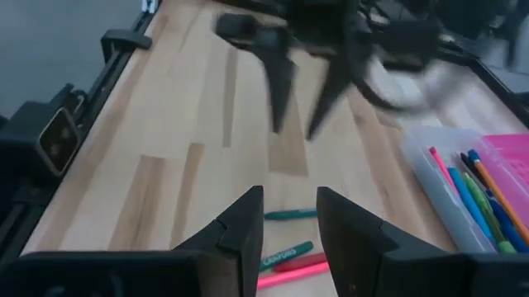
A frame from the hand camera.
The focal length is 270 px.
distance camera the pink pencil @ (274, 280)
8.5 inches.
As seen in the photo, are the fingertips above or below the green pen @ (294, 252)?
Above.
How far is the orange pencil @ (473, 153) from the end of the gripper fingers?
15.6 inches.
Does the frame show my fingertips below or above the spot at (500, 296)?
Above.
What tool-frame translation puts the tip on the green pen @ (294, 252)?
0.6 inches right, then 4.3 inches down, then 3.7 inches forward.
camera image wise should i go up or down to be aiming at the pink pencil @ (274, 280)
Down.
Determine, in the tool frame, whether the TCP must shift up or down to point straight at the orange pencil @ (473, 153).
Down.
